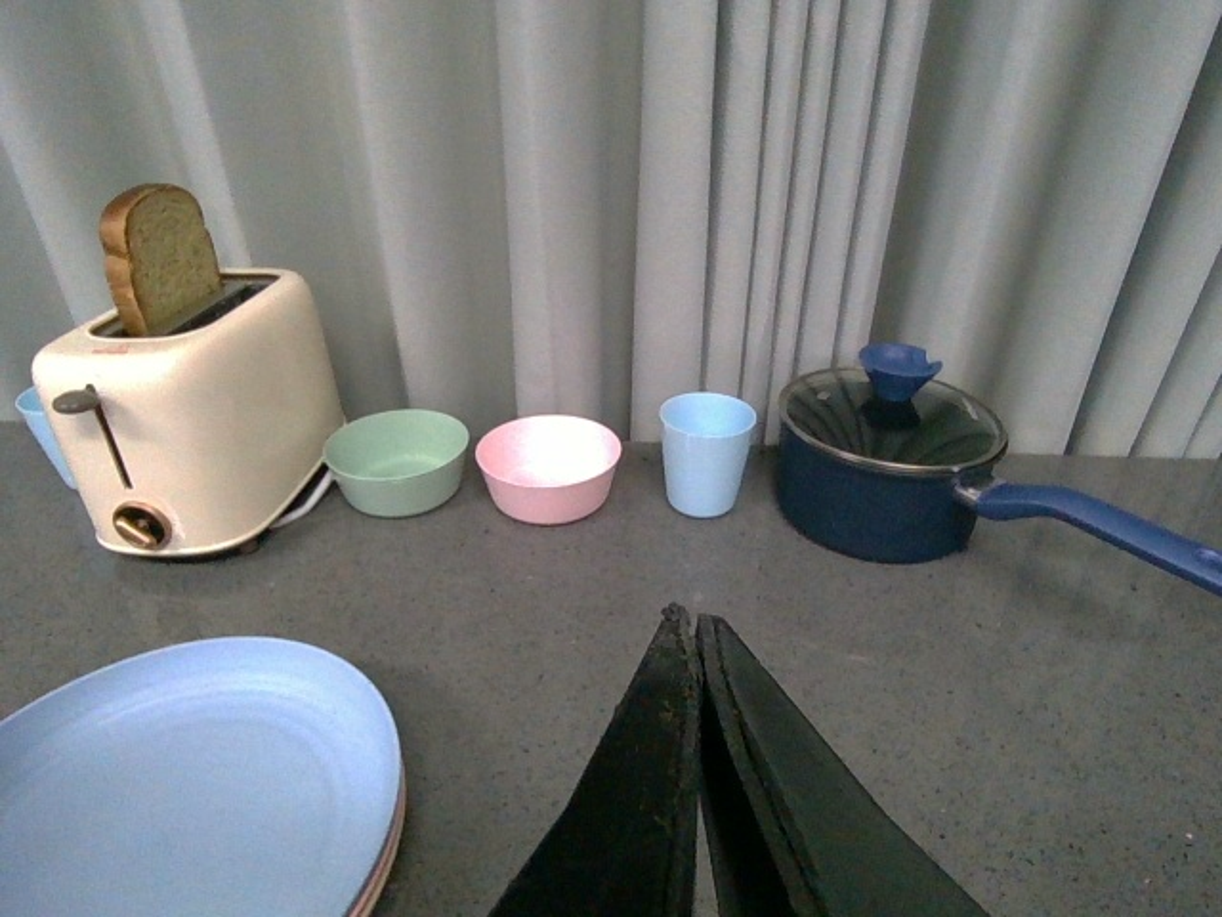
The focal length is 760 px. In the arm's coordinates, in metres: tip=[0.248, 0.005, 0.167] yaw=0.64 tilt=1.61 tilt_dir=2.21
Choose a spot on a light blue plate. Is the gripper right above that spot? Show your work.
Light blue plate: pixel (182, 774)
Spot straight below the gripper: below the image
Gap right in the image ≈ -0.232 m
Gap up in the image ≈ 0.186 m
Image right, in the arm's axes = (cos(yaw), sin(yaw)) = (cos(0.64), sin(0.64)) = (0.802, 0.597)
Image up, in the arm's axes = (-sin(yaw), cos(yaw)) = (-0.597, 0.802)
Move = gap right · image right + gap up · image up = -0.232 · (0.802, 0.597) + 0.186 · (-0.597, 0.802) = (-0.297, 0.011) m
Target = tip + move = (0.248, 0.005) + (-0.297, 0.011) = (-0.049, 0.016) m
Distance to move = √((-0.297)² + 0.011²) = 0.297 m
Lined up (within 0.02 m)? 0.297 ≥ 0.02, so no
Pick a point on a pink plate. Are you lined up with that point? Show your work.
Pink plate: pixel (386, 841)
Spot straight below the gripper: below the image
Gap right in the image ≈ -0.110 m
Gap up in the image ≈ 0.135 m
Image right, in the arm's axes = (cos(yaw), sin(yaw)) = (cos(0.64), sin(0.64)) = (0.802, 0.597)
Image up, in the arm's axes = (-sin(yaw), cos(yaw)) = (-0.597, 0.802)
Move = gap right · image right + gap up · image up = -0.110 · (0.802, 0.597) + 0.135 · (-0.597, 0.802) = (-0.169, 0.043) m
Target = tip + move = (0.248, 0.005) + (-0.169, 0.043) = (0.079, 0.048) m
Distance to move = √((-0.169)² + 0.043²) = 0.174 m
Lined up (within 0.02 m)? 0.174 ≥ 0.02, so no
